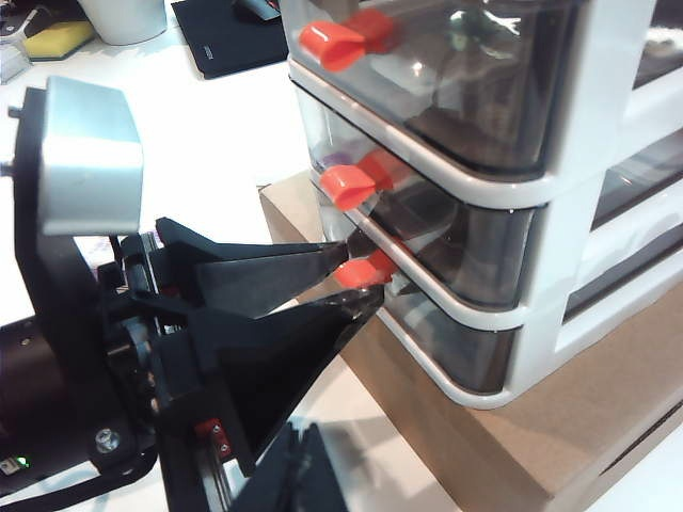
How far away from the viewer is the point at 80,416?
0.502 ft

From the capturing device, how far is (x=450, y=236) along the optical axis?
0.153 meters

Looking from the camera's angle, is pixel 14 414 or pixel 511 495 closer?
pixel 14 414

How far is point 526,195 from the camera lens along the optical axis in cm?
12.4

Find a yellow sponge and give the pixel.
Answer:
(53, 37)

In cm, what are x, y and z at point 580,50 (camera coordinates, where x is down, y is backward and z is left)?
(-4.2, -10.1, -4.8)

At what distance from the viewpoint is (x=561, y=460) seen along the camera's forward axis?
0.575 feet

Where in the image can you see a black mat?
(231, 37)

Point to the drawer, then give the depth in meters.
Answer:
(512,160), 0.123 meters

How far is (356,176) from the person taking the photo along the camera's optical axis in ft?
0.583

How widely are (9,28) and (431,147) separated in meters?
1.021

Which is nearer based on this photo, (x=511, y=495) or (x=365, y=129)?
(x=365, y=129)

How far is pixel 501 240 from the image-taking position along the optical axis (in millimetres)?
138

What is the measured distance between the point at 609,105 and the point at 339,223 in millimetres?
134

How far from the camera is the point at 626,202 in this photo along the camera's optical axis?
170mm

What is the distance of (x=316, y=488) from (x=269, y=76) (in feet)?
2.232

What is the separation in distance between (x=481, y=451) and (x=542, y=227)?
11.0cm

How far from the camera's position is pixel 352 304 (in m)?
0.197

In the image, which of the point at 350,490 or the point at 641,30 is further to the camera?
the point at 350,490

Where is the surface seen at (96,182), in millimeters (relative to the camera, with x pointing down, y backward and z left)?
(-17, -115, 59)
